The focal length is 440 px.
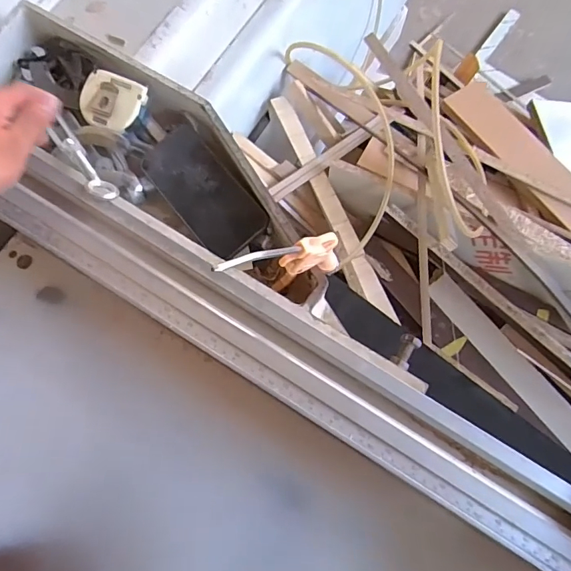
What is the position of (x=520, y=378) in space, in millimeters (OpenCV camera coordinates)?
(356, 141, 660)

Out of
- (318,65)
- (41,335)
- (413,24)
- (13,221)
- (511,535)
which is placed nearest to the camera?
(511,535)

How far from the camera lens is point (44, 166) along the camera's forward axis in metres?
0.425

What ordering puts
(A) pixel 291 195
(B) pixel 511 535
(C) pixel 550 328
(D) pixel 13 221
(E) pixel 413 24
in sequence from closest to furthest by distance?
(B) pixel 511 535, (D) pixel 13 221, (C) pixel 550 328, (A) pixel 291 195, (E) pixel 413 24

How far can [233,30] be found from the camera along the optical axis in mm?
721

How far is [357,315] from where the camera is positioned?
0.723 m

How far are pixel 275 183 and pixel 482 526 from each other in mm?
586

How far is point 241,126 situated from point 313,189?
0.579 ft

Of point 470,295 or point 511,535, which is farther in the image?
point 470,295

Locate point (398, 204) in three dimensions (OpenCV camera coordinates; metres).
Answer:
(0.191, -0.136, 0.733)

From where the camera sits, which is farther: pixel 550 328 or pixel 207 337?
pixel 550 328

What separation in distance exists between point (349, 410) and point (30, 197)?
0.356 metres

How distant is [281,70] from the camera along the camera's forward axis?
0.815 meters

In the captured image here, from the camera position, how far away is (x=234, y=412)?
0.460 meters

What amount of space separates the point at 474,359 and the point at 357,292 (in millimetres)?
206

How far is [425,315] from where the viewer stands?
0.673 m

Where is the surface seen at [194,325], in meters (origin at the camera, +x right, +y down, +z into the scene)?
(-0.082, 0.036, 0.391)

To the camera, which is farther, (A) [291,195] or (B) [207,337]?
(A) [291,195]

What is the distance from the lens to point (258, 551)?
43.9 cm

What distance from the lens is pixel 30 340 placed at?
0.487 metres

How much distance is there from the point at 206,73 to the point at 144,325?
45.0cm

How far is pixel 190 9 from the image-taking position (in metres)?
0.637

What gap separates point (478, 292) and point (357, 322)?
0.638 ft
